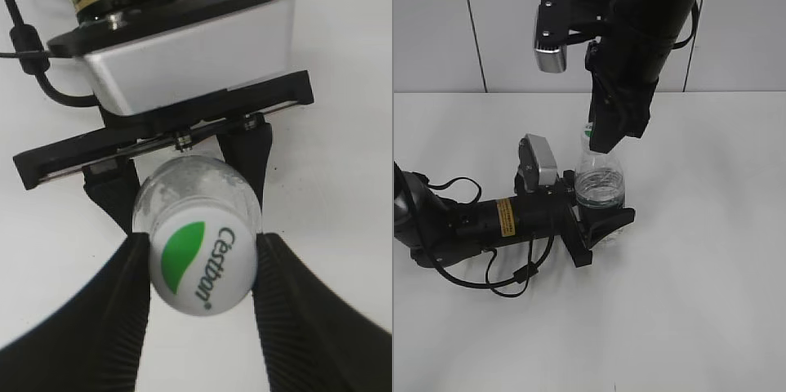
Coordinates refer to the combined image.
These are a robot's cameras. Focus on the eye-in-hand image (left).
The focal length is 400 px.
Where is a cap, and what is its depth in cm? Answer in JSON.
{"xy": [202, 265], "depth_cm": 11.3}
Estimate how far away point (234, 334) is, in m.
0.299
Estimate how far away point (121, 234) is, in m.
0.286
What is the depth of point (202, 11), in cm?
12.7
